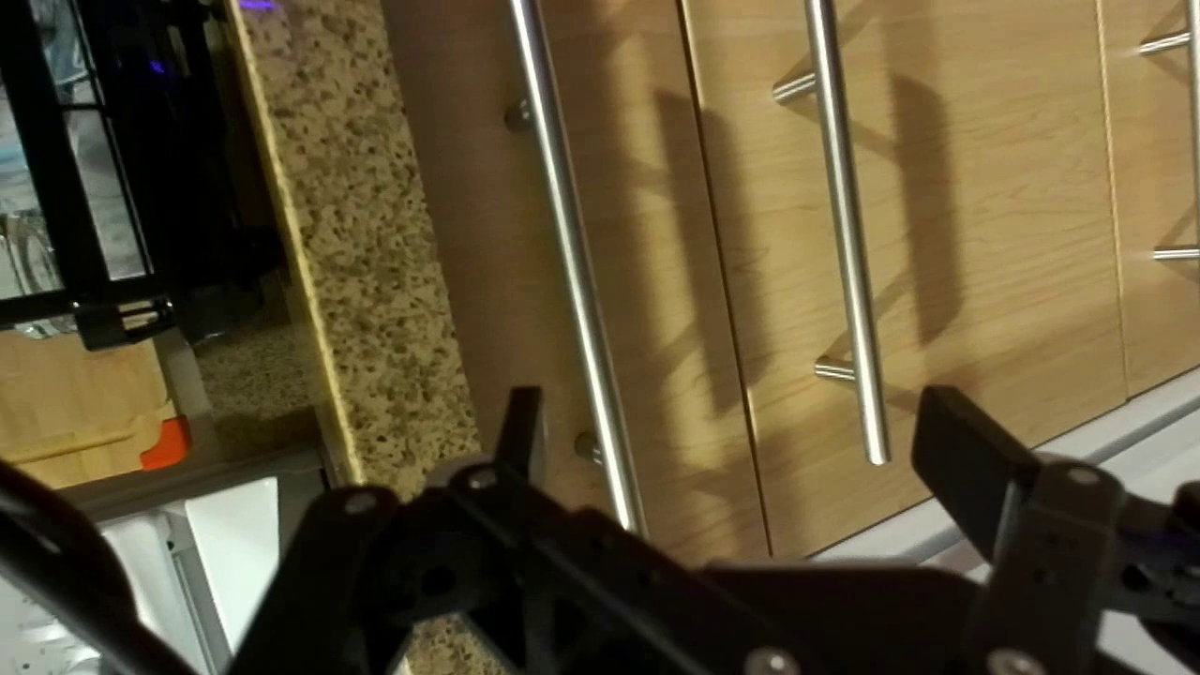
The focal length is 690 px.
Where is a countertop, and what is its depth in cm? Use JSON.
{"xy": [370, 235], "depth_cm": 20.3}
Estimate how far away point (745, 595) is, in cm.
9.0
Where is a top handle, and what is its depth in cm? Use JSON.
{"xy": [577, 262], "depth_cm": 23.4}
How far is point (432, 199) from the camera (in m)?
0.24
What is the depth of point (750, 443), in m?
0.31
